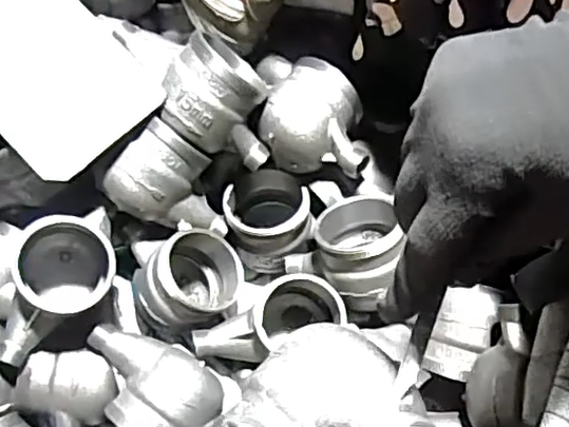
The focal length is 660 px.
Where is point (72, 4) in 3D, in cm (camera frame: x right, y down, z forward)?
(-17.8, -17.4, 59.0)

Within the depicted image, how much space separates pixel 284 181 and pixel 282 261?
7.8 centimetres

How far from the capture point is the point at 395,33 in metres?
0.54

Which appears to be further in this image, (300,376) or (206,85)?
(206,85)

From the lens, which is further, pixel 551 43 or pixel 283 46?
pixel 283 46

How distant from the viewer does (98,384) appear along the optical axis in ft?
1.89

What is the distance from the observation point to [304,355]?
29.0 cm

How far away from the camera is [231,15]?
640 millimetres

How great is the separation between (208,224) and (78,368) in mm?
171

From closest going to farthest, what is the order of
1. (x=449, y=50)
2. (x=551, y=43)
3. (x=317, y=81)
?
(x=551, y=43)
(x=449, y=50)
(x=317, y=81)

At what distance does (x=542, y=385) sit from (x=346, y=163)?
26.5 cm

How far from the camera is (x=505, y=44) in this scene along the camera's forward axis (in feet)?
0.81

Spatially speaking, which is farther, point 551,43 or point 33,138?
point 33,138

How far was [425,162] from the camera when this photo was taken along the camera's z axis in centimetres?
23.7

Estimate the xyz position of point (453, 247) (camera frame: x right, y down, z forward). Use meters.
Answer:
(0.062, 0.013, 0.238)

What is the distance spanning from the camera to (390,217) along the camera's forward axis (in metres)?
0.60

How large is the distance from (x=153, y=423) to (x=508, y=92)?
0.42 metres

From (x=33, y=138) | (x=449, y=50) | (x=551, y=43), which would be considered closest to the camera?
(x=551, y=43)

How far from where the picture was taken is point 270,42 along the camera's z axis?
27.64 inches

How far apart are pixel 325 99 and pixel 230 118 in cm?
8.8

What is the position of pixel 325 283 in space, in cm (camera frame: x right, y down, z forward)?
(3.6, 6.1, 56.8)

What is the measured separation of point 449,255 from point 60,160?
0.39 m

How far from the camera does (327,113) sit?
596 millimetres
